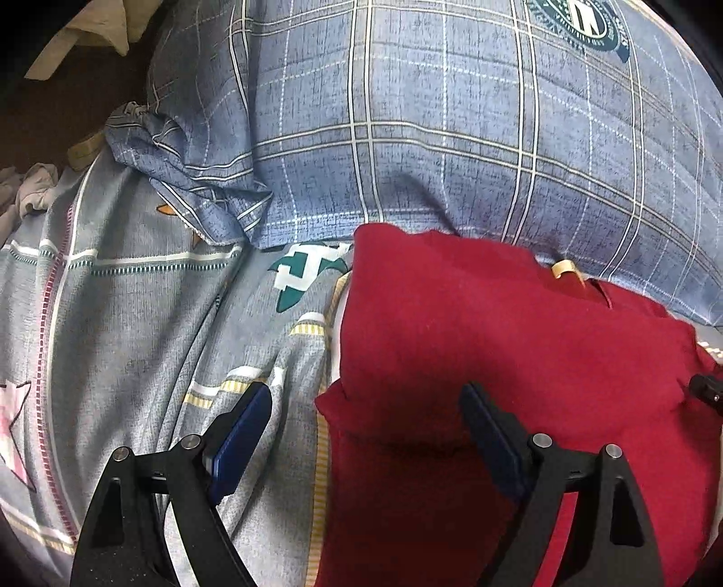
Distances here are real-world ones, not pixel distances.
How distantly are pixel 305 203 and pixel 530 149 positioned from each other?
0.729 feet

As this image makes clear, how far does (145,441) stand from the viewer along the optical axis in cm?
12.9

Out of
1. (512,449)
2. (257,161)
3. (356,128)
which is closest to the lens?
(512,449)

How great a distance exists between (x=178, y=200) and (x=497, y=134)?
0.296 meters

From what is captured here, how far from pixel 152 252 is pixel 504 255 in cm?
31.2

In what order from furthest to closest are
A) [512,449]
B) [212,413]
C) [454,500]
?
[212,413] > [454,500] > [512,449]

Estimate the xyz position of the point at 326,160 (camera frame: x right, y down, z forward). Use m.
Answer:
(-0.034, -0.132, 0.231)

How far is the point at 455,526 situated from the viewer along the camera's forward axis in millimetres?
99

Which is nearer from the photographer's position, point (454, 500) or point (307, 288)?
point (454, 500)

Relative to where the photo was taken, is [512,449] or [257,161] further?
[257,161]

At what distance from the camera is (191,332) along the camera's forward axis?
0.628ft

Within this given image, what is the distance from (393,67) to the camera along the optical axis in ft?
0.582

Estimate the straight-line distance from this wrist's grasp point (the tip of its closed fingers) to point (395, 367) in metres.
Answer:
0.019

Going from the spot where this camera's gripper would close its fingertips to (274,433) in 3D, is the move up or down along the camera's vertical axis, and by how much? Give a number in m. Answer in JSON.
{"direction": "down", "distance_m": 0.033}

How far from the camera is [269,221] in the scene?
0.275 metres

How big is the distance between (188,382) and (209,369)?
19 millimetres

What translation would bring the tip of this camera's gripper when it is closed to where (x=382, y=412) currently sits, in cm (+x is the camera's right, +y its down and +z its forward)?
(0.9, 1.8, 0.4)

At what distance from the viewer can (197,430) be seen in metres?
0.141

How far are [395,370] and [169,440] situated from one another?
0.486ft

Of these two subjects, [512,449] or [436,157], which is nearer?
[512,449]

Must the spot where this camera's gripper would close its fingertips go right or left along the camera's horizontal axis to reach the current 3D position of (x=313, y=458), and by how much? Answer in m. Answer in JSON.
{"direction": "left", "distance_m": 0.026}

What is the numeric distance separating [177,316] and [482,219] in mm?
280

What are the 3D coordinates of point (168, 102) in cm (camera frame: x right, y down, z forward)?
(-21.5, -22.4, 19.1)

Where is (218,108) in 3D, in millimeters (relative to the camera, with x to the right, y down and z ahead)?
(-141, -192, 196)

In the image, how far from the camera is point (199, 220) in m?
0.230

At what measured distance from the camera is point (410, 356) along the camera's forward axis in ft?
0.458

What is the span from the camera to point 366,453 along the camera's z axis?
129mm
